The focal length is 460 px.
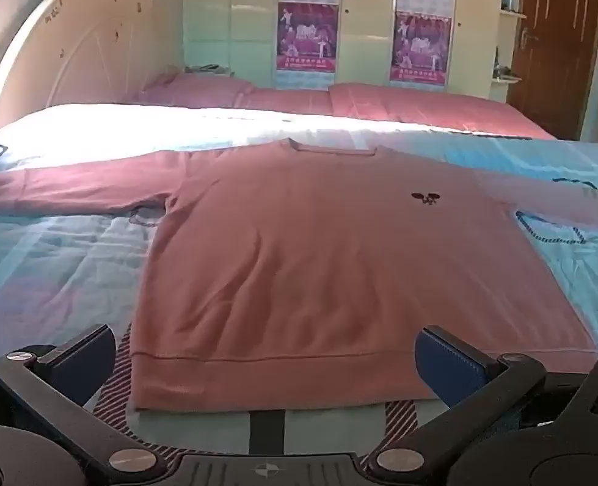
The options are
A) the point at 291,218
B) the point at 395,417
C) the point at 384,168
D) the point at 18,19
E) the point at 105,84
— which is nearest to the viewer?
the point at 395,417

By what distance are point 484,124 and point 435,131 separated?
1095 mm

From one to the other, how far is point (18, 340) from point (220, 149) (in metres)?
0.546

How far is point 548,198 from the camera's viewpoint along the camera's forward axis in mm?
788

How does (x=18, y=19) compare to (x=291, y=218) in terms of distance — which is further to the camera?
(x=18, y=19)

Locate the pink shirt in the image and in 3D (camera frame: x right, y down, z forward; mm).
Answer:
(316, 249), at (24, 9, 623)

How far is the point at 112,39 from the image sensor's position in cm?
164.7

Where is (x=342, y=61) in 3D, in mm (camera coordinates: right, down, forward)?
(318, -1261, 3006)

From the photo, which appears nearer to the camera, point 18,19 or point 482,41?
point 18,19

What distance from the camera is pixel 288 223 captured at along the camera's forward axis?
0.665 meters

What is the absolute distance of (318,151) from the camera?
89.1cm

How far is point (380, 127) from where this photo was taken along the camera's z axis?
104.7cm

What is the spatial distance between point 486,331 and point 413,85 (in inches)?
116.01

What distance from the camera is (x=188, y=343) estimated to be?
1.554 ft

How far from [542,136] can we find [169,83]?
193.1cm

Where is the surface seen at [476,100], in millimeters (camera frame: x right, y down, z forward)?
(1048, -820, 2445)

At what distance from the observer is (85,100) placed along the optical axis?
4.911 feet

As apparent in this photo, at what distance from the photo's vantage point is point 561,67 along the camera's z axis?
3335 millimetres
